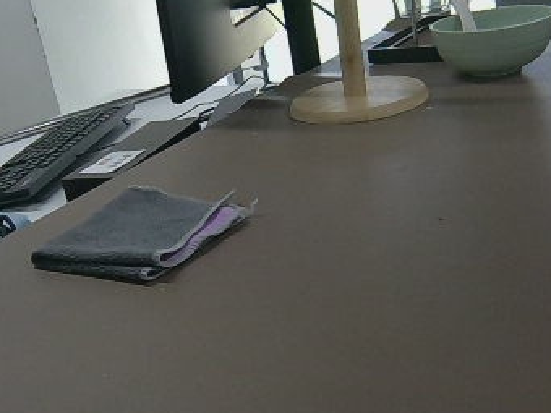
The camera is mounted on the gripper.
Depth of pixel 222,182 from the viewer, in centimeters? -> 67.1
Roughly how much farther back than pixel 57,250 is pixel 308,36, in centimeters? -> 52.2
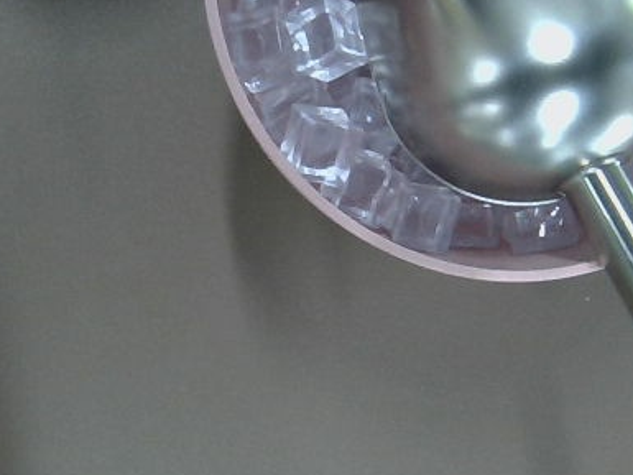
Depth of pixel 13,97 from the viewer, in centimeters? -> 31.2
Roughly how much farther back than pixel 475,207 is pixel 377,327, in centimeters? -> 6.6
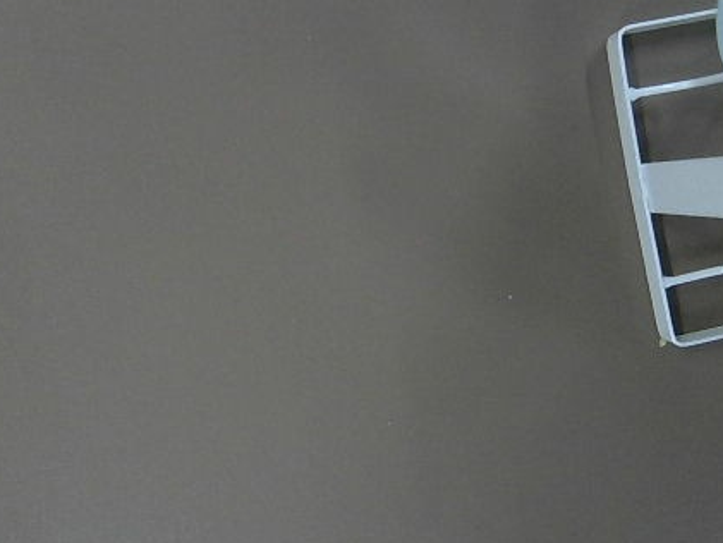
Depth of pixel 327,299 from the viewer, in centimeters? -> 33.4
